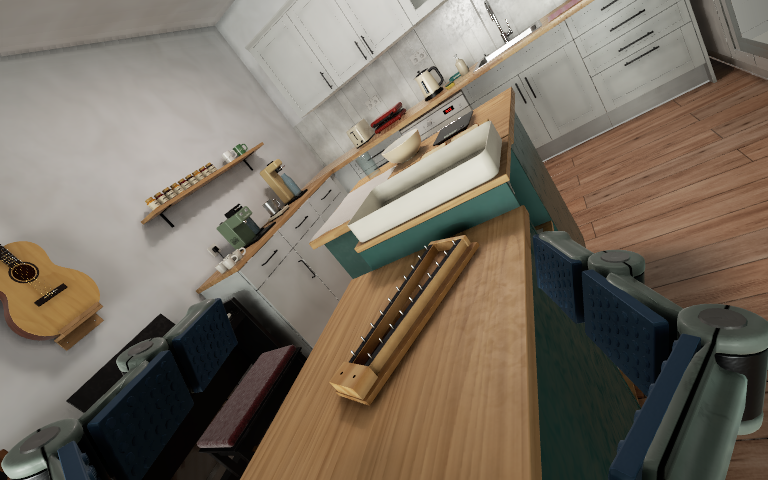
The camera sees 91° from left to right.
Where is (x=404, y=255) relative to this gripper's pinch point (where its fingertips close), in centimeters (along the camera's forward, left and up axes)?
(94.1, -6.3, -2.3)

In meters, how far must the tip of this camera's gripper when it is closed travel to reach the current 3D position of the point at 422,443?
0.456

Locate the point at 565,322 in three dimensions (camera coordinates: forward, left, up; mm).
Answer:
(838, -401, -182)

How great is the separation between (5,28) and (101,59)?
659mm

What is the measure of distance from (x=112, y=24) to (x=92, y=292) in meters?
1.934

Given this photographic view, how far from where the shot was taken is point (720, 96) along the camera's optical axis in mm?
2299

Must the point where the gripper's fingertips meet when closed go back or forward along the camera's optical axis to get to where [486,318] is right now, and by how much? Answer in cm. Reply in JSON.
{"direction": "forward", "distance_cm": 49.8}

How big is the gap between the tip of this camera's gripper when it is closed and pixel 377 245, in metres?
0.949

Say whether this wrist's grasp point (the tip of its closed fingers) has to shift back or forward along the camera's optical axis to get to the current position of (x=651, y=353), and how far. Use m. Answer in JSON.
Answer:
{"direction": "back", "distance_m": 0.075}

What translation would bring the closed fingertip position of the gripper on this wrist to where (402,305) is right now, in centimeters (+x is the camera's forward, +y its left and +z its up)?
(67.7, -4.4, -12.3)

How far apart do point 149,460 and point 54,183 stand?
110.26 inches

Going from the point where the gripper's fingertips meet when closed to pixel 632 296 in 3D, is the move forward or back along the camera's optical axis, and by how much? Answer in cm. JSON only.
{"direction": "back", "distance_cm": 6.6}

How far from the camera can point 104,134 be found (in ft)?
8.277

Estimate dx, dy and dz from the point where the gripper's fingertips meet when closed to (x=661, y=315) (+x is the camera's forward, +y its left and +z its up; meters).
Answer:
(-0.071, -0.074, 0.003)

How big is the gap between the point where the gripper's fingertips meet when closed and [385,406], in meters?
0.542

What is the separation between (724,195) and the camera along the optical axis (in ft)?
5.472

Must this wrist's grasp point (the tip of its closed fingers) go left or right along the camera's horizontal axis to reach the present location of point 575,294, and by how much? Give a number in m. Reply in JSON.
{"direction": "right", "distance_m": 0.069}

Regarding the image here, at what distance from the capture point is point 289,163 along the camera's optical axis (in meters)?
3.887

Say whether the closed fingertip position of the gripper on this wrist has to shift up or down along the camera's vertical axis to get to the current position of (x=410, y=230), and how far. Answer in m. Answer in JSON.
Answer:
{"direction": "up", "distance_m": 0.049}

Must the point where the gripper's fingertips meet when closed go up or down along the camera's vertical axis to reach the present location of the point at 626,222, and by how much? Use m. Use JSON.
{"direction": "up", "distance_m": 0.111}
